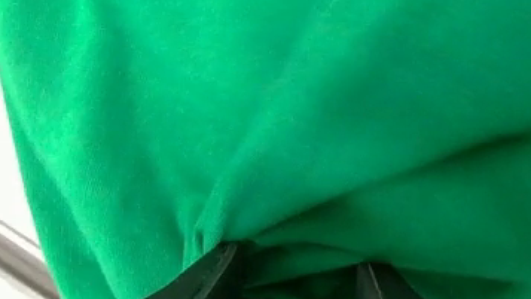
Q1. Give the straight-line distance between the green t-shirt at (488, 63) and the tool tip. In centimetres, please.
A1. About 7.0 cm.

